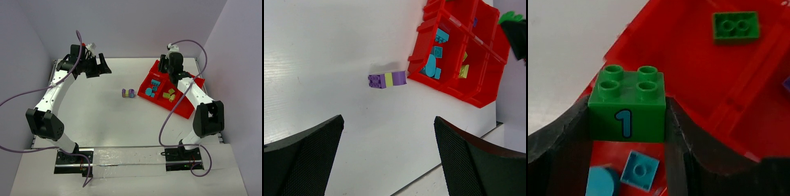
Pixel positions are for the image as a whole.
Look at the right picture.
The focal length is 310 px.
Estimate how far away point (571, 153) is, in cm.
9.8
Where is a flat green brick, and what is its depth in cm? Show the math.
Location: (736, 26)
Opposite edges: (713, 27), (758, 26)
Span in pixels = sqrt((758 - 713)^2 + (27 - 26)^2) = 45 px
Actual span: about 4.9 cm
Distance = focal length * actual span / span in pixels = 310 * 4.9 / 45 = 33.8 cm
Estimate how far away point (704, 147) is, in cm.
8.6
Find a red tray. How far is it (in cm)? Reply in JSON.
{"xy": [684, 48], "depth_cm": 35.9}
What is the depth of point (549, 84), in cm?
37.3
